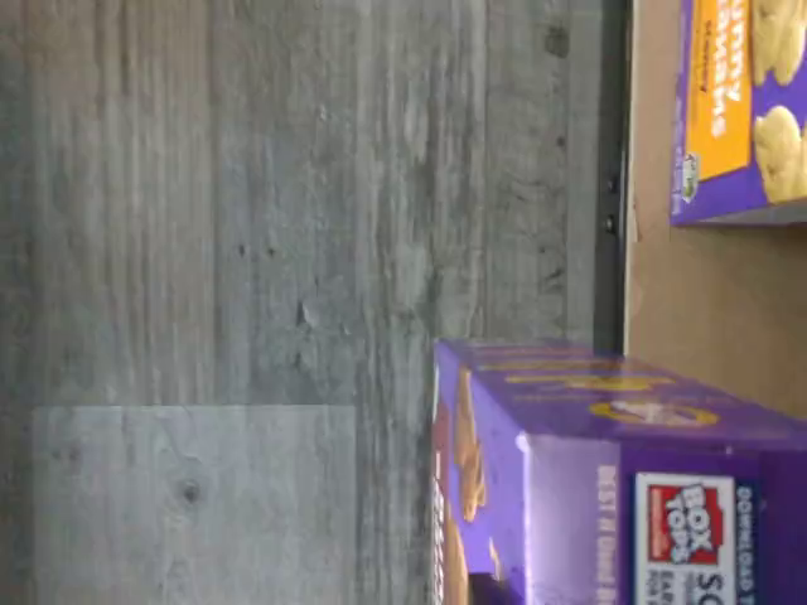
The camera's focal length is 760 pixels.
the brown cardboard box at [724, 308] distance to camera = 37.9 centimeters
